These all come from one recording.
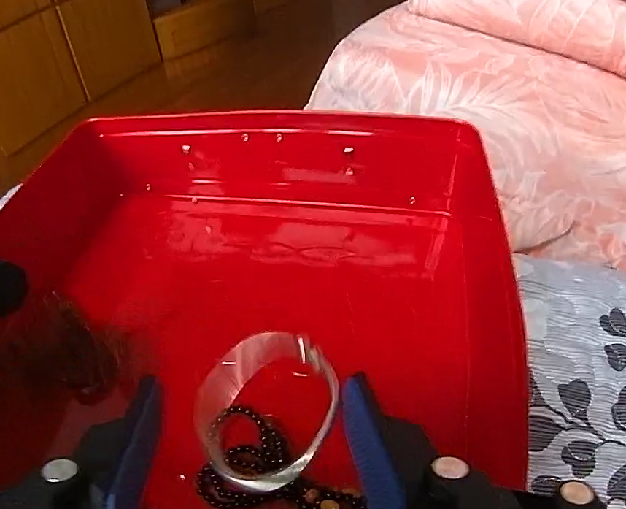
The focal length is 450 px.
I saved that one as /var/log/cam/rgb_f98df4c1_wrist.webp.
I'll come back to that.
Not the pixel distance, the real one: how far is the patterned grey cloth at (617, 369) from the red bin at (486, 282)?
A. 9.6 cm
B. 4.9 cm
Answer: A. 9.6 cm
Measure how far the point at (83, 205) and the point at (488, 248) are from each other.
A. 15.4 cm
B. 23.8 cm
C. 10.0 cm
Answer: B. 23.8 cm
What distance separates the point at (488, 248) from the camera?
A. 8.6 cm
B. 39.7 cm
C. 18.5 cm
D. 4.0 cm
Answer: C. 18.5 cm
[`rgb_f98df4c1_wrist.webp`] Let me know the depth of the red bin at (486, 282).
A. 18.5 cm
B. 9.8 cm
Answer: A. 18.5 cm
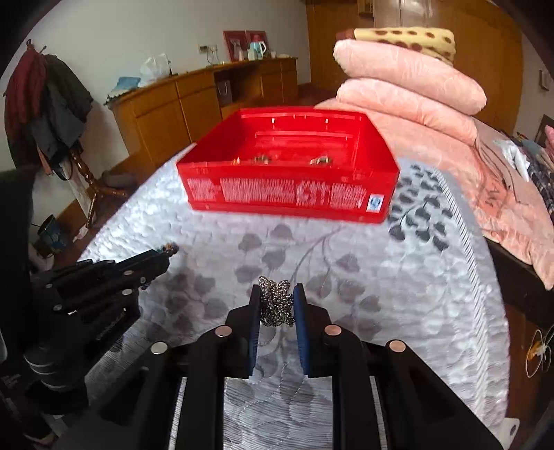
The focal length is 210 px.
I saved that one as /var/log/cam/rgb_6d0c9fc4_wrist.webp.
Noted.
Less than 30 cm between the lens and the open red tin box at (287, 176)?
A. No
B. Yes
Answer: B. Yes
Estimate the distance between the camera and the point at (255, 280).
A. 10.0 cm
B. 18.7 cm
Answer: B. 18.7 cm
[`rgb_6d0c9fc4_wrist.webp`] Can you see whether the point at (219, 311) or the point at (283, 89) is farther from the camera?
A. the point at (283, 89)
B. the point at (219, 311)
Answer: A. the point at (283, 89)
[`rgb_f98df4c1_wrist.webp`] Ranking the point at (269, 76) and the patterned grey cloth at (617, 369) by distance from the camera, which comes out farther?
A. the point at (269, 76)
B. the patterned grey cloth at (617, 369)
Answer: A. the point at (269, 76)
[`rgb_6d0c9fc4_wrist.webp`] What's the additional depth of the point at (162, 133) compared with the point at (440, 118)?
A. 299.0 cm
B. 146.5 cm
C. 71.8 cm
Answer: C. 71.8 cm
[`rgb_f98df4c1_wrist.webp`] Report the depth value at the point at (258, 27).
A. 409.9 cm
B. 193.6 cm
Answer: B. 193.6 cm
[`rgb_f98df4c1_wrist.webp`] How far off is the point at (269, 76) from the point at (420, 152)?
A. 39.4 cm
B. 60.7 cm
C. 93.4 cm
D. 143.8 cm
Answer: D. 143.8 cm
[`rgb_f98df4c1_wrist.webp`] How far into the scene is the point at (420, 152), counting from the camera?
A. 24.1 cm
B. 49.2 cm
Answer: A. 24.1 cm
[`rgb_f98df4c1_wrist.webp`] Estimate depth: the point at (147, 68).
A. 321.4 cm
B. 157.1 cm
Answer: B. 157.1 cm
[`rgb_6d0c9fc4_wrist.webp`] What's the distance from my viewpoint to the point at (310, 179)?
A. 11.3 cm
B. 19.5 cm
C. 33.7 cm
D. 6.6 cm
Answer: B. 19.5 cm
